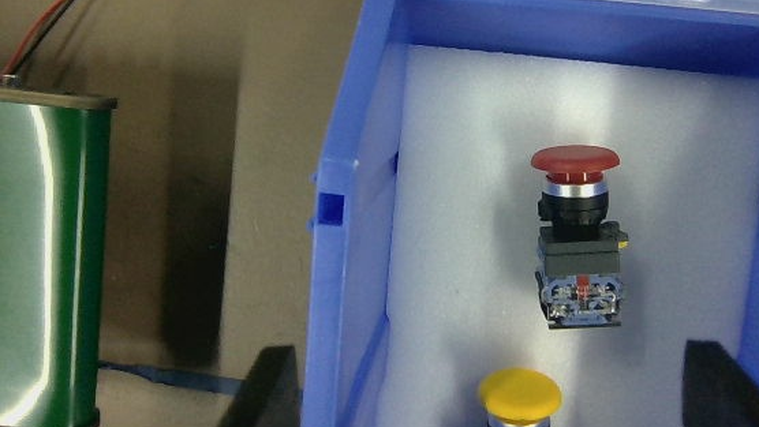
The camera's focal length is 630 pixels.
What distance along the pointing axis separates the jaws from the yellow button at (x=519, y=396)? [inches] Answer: 4.9 inches
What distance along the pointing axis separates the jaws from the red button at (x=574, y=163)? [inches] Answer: 4.6 inches
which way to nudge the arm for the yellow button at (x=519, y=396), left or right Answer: right
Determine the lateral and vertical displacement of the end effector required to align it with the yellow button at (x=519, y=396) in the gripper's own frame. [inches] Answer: right: 1.0 inches, down: 3.1 inches
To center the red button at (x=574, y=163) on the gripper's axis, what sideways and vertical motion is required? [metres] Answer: right: 0.045 metres, up: 0.031 metres
